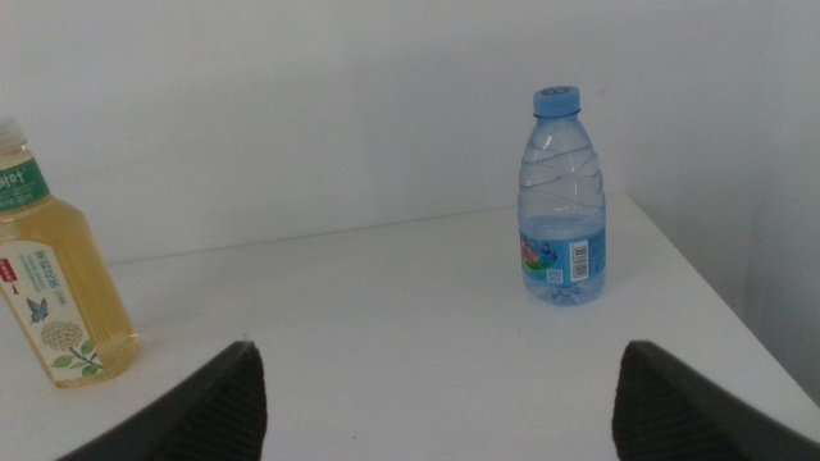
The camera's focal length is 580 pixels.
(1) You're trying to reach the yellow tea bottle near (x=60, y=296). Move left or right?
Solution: For the yellow tea bottle near (x=60, y=296), it's left.
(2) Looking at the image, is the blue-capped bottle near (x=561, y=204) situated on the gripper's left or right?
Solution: Right, that's it.
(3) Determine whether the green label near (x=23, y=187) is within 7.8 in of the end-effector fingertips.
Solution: Nope
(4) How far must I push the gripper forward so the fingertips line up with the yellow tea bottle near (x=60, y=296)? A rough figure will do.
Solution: 11 in.
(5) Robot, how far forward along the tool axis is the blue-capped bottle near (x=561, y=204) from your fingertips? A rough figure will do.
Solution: 12 in from the fingertips.
